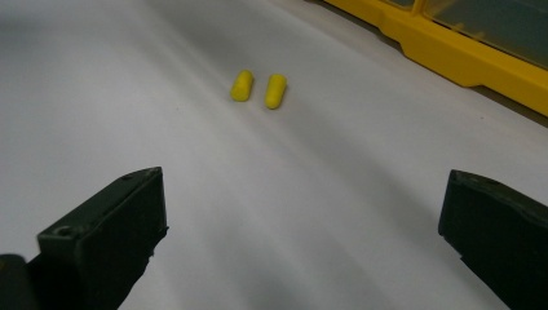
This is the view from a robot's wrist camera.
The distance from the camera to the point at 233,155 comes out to 171 mm.
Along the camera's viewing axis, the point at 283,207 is 149 mm out.
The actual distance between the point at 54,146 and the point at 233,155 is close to 120 mm.
